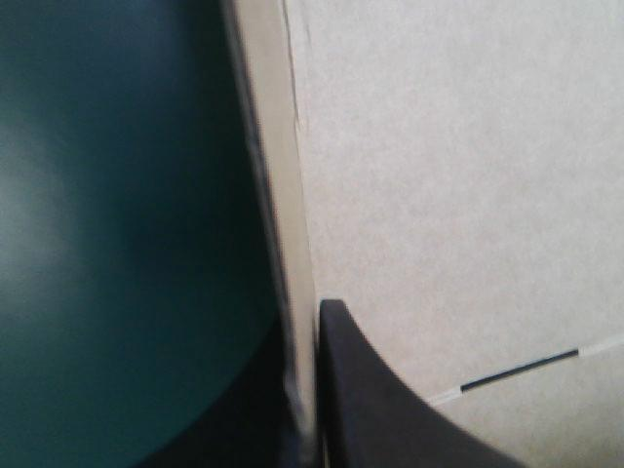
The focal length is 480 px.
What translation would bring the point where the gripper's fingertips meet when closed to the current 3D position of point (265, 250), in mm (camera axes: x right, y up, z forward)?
(-17, 17, 57)

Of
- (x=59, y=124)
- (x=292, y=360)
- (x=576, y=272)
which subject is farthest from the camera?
(x=576, y=272)

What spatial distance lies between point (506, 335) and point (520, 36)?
0.404 ft

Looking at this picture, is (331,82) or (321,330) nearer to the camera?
(321,330)

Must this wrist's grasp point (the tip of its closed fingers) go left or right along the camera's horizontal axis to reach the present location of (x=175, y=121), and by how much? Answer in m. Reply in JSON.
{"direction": "left", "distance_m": 0.045}

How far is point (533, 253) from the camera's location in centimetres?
20.5

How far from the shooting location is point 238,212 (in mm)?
171

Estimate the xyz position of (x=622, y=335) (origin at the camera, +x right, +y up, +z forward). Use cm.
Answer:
(14.5, -5.8, 22.5)

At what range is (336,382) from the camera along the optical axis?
0.08 metres

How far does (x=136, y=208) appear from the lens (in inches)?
6.44

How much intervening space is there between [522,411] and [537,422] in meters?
0.01

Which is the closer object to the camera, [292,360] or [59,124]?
[292,360]

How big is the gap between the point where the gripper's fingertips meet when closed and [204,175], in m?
0.07

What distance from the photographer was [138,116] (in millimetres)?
156

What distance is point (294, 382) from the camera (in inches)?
3.21

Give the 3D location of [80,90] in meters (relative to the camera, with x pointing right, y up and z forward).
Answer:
(-0.071, 0.037, 0.151)

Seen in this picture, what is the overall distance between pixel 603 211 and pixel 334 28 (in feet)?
0.46

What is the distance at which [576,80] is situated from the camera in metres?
0.19

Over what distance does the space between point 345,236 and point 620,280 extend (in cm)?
13.2

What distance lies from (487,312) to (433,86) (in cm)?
9.8

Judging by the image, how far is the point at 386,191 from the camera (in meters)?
0.18

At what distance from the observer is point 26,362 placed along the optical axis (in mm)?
169

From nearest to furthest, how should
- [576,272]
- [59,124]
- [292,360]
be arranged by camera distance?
[292,360] < [59,124] < [576,272]

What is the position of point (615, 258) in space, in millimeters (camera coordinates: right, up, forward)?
(135, -22, 214)

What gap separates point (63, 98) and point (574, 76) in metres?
0.18

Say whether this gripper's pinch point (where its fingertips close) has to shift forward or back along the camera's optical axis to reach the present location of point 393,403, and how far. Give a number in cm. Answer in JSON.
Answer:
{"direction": "back", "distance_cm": 4.7}

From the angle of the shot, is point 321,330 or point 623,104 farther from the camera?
point 623,104
